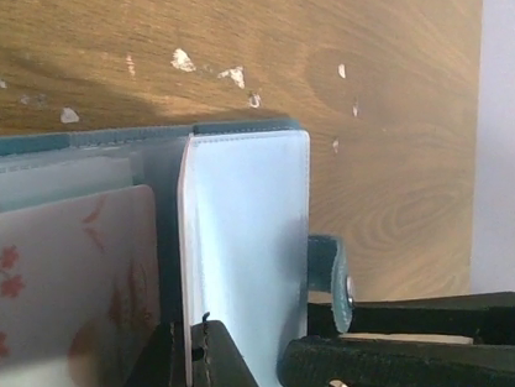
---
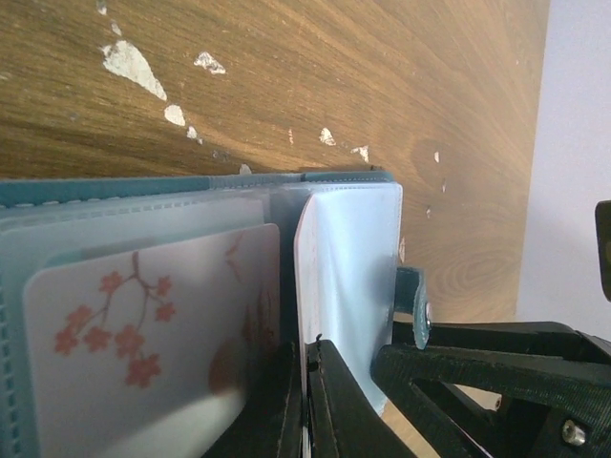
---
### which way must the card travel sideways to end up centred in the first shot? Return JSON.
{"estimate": "right"}

